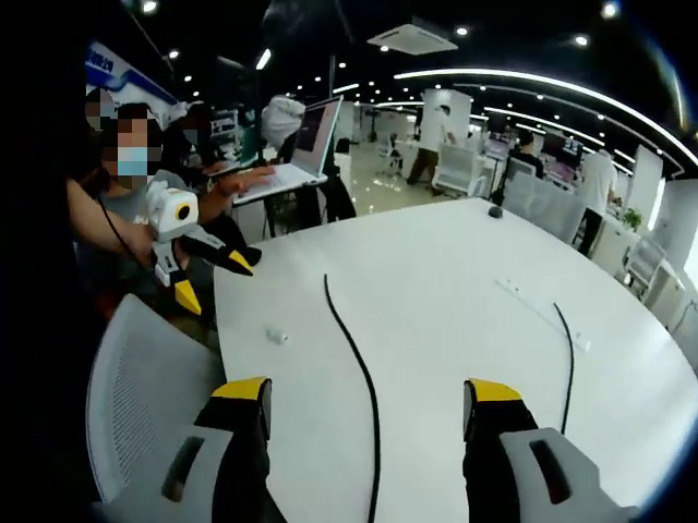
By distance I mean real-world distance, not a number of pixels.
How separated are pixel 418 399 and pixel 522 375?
0.623 feet

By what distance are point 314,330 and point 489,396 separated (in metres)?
0.320

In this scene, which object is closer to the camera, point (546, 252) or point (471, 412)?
point (471, 412)

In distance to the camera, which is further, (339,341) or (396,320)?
(396,320)

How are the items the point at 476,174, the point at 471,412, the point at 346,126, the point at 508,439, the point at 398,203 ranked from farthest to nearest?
the point at 346,126, the point at 398,203, the point at 476,174, the point at 471,412, the point at 508,439

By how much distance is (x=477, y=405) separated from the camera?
0.241 feet

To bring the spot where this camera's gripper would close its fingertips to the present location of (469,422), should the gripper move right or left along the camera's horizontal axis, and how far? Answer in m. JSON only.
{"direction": "right", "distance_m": 0.042}

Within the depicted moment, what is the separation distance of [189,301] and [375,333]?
27.9cm

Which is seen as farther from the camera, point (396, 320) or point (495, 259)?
point (495, 259)

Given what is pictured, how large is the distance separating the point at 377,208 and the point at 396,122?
3.247m

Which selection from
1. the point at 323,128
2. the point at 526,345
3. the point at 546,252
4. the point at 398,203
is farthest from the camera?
the point at 398,203

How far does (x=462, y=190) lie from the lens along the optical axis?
2213mm

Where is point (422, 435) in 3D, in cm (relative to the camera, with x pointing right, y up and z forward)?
(7.9, -20.6, 22.5)

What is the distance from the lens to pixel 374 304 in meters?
0.423

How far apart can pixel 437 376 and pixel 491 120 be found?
3847mm

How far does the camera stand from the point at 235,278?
469 mm

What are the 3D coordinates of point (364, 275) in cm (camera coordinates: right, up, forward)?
(1.3, -1.1, 49.5)

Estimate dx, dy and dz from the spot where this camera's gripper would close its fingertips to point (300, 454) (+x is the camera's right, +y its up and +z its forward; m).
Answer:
(-0.073, -0.156, 0.075)

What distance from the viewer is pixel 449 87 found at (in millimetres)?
3780

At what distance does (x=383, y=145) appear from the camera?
4.325 metres

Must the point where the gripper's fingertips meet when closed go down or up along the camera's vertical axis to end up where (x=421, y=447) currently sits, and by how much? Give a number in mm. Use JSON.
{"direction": "down", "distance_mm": 154}

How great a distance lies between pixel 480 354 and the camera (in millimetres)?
324

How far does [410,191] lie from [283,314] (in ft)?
11.877

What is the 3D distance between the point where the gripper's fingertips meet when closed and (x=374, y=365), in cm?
20.8

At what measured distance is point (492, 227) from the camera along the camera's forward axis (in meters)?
0.762

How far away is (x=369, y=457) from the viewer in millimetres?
204

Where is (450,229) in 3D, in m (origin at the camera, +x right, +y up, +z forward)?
(0.305, 0.134, 0.714)
